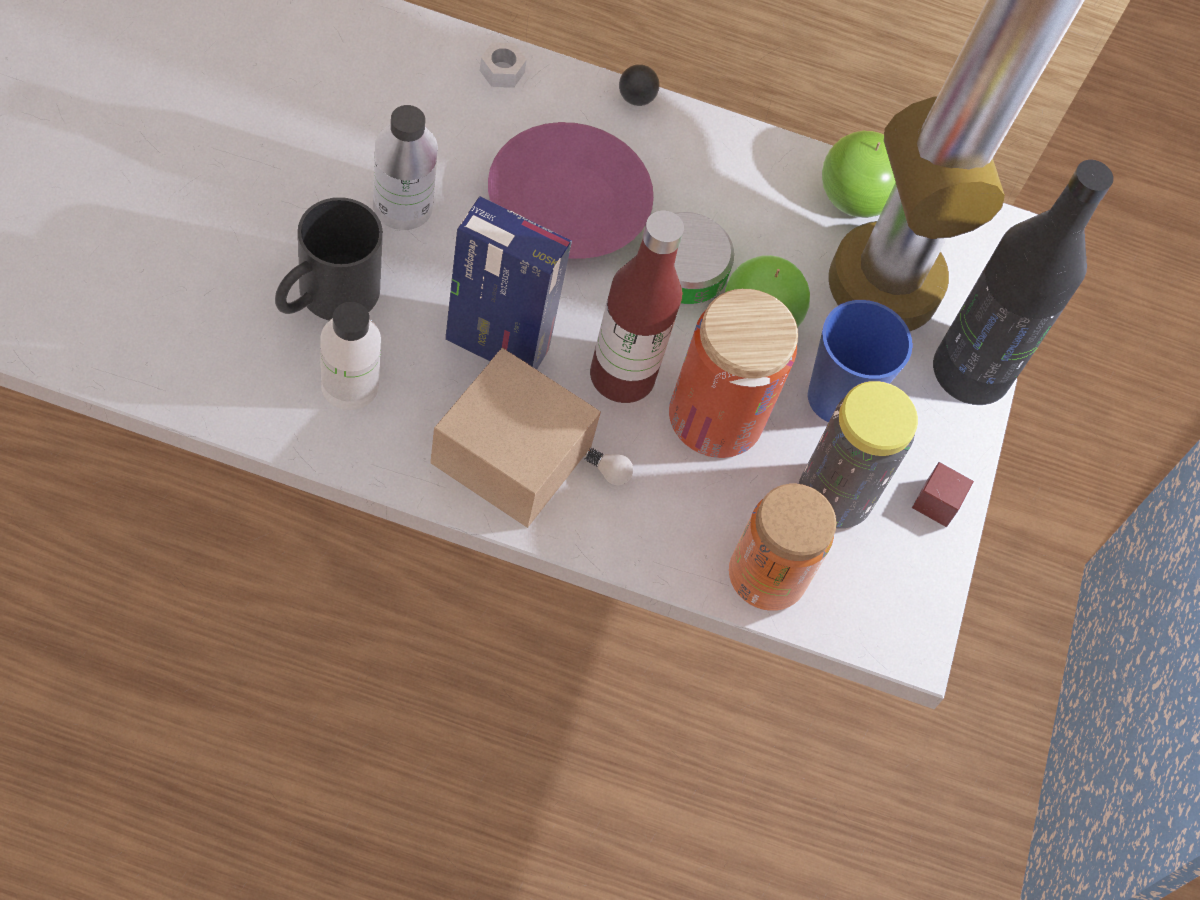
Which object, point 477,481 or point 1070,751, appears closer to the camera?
point 477,481

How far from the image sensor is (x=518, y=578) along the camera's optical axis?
217.6 cm

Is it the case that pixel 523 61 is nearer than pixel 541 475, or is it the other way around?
pixel 541 475

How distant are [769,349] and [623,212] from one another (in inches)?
11.35

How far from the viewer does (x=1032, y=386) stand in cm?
241.1

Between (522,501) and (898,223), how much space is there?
41.3 cm

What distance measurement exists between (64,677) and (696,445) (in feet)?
2.954

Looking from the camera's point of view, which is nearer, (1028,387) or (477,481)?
(477,481)

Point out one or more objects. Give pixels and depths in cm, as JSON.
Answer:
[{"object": "nut", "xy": [506, 56], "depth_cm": 173.1}, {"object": "box", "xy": [505, 284], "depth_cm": 146.4}]

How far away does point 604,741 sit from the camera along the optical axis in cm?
209.2

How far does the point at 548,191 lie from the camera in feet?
5.473

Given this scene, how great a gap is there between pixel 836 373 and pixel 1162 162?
1.334 meters

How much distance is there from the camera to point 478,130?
1.696 m

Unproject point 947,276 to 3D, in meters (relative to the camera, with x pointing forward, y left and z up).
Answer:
(1.647, -0.324, 0.162)

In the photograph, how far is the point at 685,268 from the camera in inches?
63.39

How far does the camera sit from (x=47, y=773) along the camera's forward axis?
198.7 cm

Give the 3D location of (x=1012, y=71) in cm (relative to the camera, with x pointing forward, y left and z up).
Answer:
(135.4, -31.6, 29.0)

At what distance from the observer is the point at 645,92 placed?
1.707 meters
